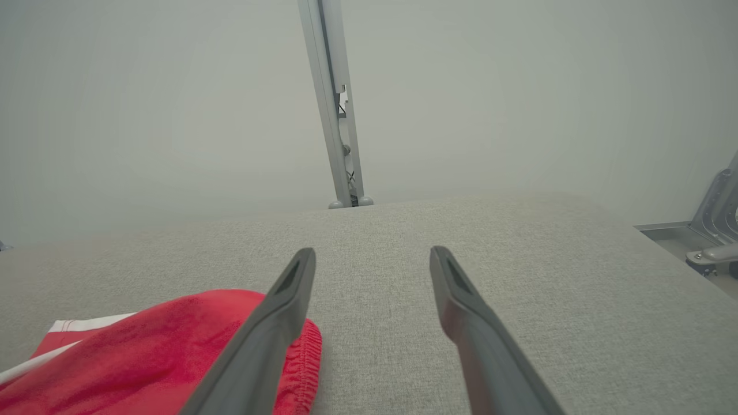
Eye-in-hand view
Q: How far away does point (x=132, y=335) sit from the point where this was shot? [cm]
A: 18.8 cm
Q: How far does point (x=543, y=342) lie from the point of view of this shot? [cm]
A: 20.7 cm
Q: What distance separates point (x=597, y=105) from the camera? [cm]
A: 60.8 cm
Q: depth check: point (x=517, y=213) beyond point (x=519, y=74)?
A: No
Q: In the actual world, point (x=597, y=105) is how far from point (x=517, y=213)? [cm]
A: 47.0 cm
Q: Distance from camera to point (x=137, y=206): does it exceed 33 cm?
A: Yes
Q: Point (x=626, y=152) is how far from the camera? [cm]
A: 66.6 cm
